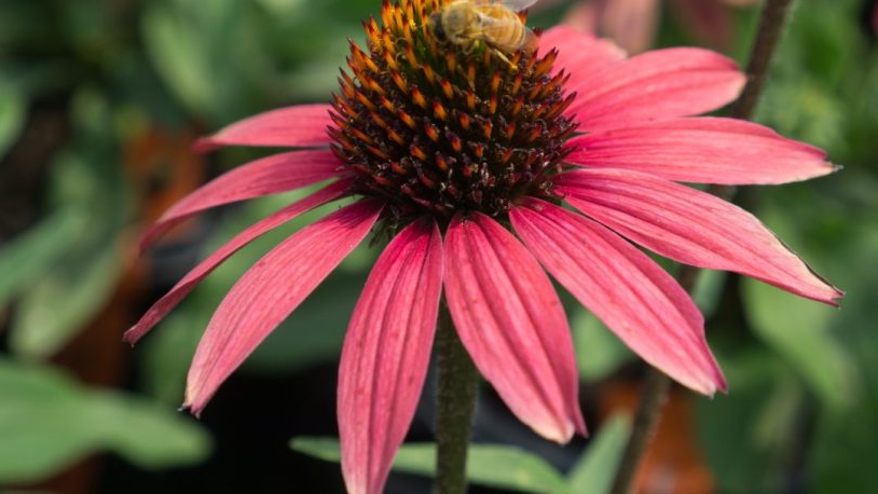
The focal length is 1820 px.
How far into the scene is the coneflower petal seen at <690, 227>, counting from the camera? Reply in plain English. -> The depth is 23.4cm.
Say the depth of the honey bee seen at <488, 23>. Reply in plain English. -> It's 25.0cm away.
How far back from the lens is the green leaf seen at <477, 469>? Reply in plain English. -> Around 25.8cm.
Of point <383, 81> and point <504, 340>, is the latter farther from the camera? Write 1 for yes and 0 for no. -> 0
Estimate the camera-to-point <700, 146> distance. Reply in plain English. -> Approximately 24.6cm.
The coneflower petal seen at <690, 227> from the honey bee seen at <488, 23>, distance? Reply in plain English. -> Roughly 4.1cm in a straight line.
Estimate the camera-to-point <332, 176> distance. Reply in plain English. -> Estimated at 26.1cm.
